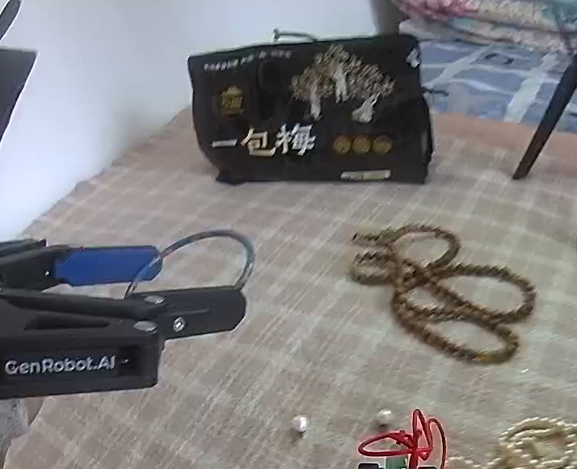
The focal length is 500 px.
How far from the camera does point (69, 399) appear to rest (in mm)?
314

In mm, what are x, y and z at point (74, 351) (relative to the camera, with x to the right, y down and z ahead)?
(-63, 30, 131)

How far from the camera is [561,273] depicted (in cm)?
32.3

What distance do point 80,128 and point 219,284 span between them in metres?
0.387

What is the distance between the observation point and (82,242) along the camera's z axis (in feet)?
1.629

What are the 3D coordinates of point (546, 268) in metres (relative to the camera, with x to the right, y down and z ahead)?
(0.188, 0.019, 0.331)

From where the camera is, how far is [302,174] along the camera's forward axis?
1.653 ft

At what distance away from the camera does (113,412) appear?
11.63 inches

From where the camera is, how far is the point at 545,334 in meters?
0.276

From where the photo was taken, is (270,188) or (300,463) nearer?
(300,463)

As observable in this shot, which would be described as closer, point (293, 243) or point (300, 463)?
point (300, 463)

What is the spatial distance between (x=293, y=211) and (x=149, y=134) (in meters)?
0.378

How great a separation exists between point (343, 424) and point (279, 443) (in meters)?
0.037

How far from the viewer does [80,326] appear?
140mm

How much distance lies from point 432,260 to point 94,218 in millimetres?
376

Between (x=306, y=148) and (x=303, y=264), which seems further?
(x=306, y=148)

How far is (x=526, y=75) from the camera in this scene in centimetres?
82.3

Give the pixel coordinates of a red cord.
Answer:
(416, 437)
